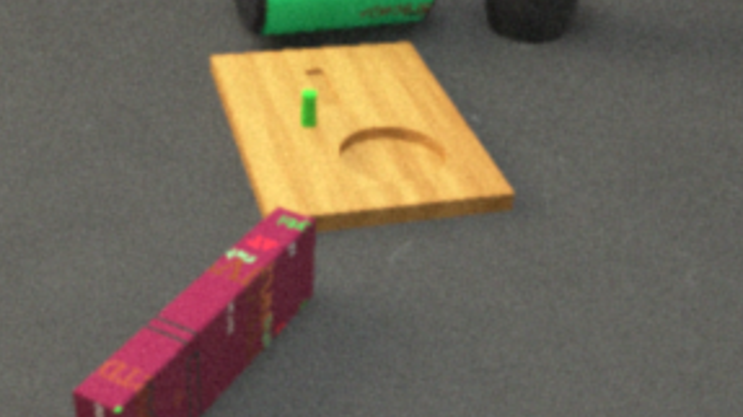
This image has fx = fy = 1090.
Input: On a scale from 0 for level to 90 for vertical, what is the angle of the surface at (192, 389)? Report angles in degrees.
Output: 90
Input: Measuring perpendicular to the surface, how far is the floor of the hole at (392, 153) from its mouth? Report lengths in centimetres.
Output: 0.7
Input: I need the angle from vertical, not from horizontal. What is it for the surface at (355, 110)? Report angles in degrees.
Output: 90
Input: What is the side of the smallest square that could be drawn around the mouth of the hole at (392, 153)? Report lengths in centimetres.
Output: 5.2
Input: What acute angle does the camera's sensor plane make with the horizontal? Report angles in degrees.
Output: 56
